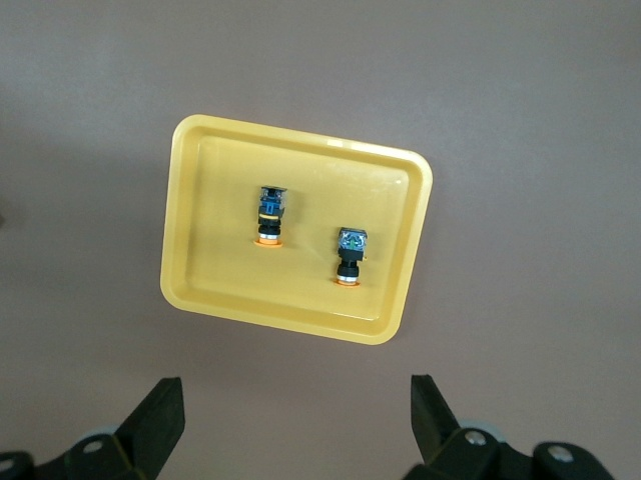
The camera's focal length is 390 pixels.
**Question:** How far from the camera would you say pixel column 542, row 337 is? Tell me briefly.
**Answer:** 54 centimeters from the camera.

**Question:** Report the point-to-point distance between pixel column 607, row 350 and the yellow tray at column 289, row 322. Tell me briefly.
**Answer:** 45 centimeters

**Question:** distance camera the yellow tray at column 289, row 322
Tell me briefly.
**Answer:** 53 centimeters from the camera.

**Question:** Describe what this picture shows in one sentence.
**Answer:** Seen from above, a yellow tray holding two small parts with blue, black, white and orange sections sits on a grey surface, with two black gripper fingers at the bottom of the view.

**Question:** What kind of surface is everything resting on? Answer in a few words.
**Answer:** A plain grey surface

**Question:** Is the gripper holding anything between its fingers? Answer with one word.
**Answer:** No

